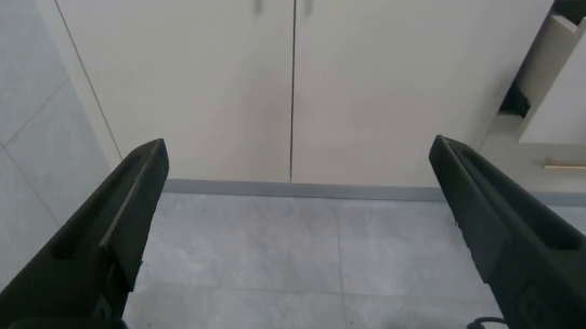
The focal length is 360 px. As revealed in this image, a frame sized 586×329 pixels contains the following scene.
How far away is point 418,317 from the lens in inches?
31.29

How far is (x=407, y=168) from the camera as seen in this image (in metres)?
0.872

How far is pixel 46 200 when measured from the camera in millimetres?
619

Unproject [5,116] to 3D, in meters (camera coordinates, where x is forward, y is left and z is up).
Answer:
(0.520, 0.446, 0.075)

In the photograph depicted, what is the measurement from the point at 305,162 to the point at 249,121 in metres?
0.180

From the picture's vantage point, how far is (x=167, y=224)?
3.103 ft

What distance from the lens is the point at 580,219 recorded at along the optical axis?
98.2cm

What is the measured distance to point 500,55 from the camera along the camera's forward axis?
2.158 feet

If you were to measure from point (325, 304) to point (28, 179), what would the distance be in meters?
0.646

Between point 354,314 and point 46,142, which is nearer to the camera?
point 46,142

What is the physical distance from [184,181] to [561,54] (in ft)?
2.844

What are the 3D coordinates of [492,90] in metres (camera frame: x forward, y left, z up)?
(0.710, -0.390, 0.146)

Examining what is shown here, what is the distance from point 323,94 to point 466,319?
1.930 ft

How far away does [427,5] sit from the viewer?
59.2cm

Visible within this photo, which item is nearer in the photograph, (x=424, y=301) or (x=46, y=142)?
(x=46, y=142)

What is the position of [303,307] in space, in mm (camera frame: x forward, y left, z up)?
(801, -23, -326)

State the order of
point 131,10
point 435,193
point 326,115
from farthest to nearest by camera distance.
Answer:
1. point 435,193
2. point 326,115
3. point 131,10

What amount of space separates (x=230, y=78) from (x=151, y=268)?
510 millimetres

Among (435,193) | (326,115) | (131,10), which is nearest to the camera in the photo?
(131,10)

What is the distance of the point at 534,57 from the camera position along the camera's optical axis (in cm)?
65.7

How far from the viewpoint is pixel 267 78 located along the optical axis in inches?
27.11

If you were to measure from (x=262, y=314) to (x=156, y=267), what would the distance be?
28.9 cm
